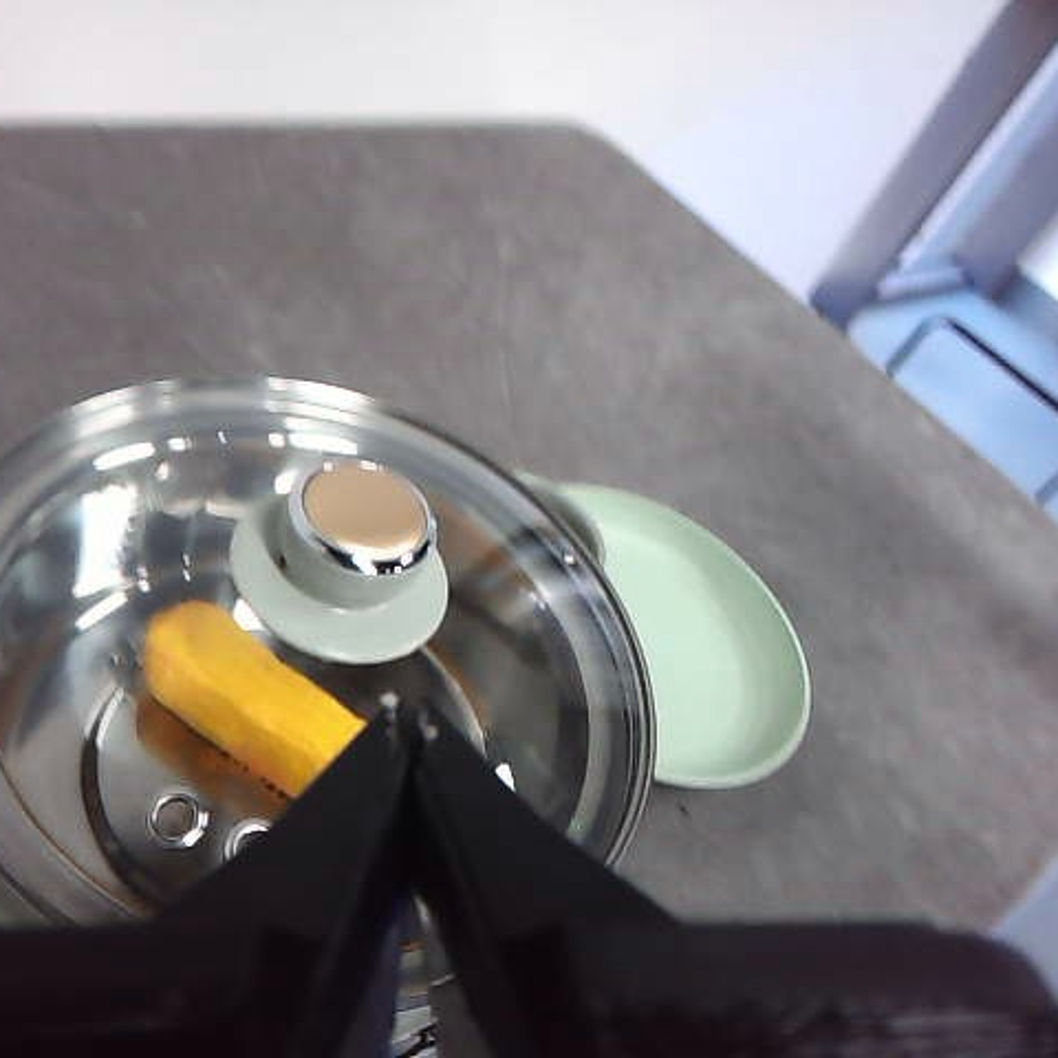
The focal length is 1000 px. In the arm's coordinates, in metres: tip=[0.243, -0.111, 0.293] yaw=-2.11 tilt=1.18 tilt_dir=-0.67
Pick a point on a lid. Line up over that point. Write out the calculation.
Lid: pixel (296, 505)
Spot straight below the gripper: below the picture
Offset right in the picture ≈ -0.007 m
Offset up in the picture ≈ 0.137 m
Picture right, in the arm's axes = (cos(yaw), sin(yaw)) = (cos(-2.11), sin(-2.11)) = (-0.513, -0.858)
Picture up, in the arm's axes = (-sin(yaw), cos(yaw)) = (0.858, -0.513)
Move = offset right × picture right + offset up × picture up = -0.007 × (-0.513, -0.858) + 0.137 × (0.858, -0.513) = (0.121, -0.064) m
Goal = tip + move = (0.243, -0.111) + (0.121, -0.064) = (0.364, -0.175) m
Distance to move = √(0.121² + (-0.064)²) = 0.137 m
Lined up to begin with (within 0.02 m)? 0.137 ≥ 0.02, so no
